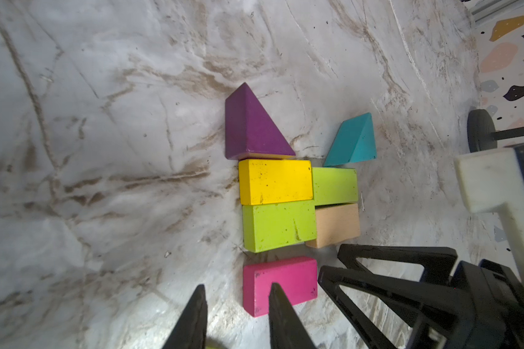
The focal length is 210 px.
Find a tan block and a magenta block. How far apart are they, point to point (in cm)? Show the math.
Tan block: pixel (337, 219), depth ≈ 18.3 cm
Magenta block: pixel (294, 273), depth ≈ 15.4 cm
Gap in the image plane ≈ 5.5 cm
Depth gap = 18.3 - 15.4 = 2.9 cm
Distance = √(gap in the image plane² + depth gap²) = √(5.5² + 2.9²) = 6.2 cm
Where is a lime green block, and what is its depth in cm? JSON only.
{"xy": [279, 225], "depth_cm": 15.1}
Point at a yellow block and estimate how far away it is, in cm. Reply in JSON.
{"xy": [273, 181], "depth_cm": 15.1}
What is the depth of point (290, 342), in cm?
6.3
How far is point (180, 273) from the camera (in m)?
0.130
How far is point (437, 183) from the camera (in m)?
0.328
